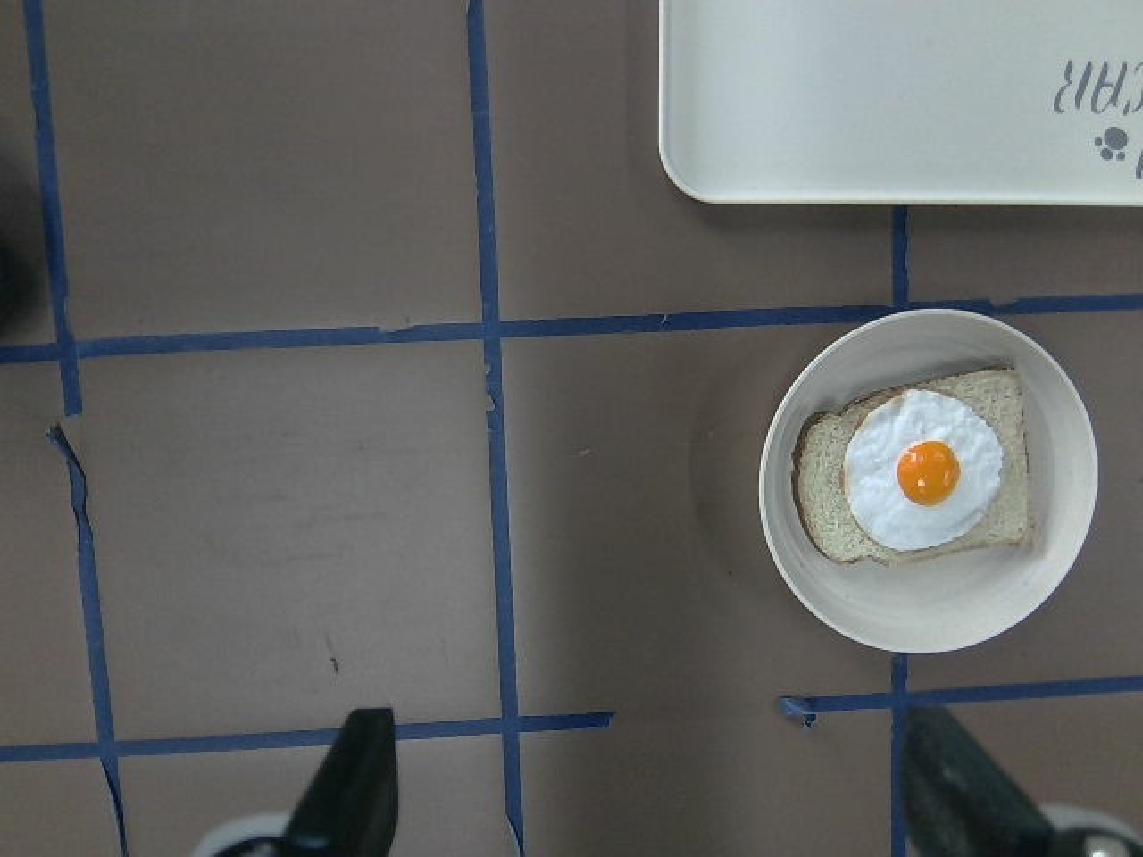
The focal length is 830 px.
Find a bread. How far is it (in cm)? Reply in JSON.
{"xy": [990, 391], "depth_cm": 47.6}
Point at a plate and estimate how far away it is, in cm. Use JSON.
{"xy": [947, 602], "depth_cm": 49.8}
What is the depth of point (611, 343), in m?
0.483
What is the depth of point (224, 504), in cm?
48.2
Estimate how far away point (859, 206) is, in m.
0.481
